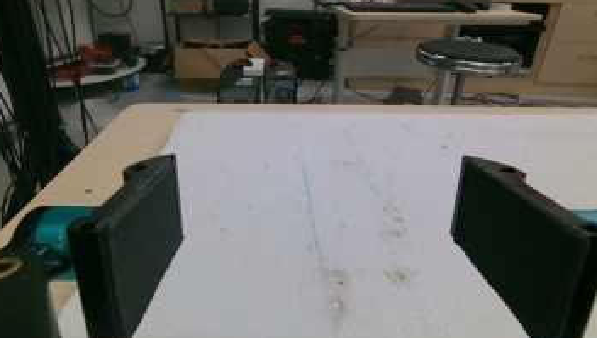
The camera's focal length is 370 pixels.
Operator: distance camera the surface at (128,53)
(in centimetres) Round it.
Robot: approximately 279 centimetres
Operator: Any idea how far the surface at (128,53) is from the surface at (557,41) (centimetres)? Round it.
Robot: approximately 312 centimetres
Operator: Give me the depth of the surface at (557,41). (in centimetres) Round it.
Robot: approximately 258 centimetres
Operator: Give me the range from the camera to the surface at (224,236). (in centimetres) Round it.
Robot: approximately 24 centimetres
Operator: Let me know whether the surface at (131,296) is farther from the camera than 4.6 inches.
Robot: no
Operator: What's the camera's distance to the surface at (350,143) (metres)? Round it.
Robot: approximately 0.38 metres
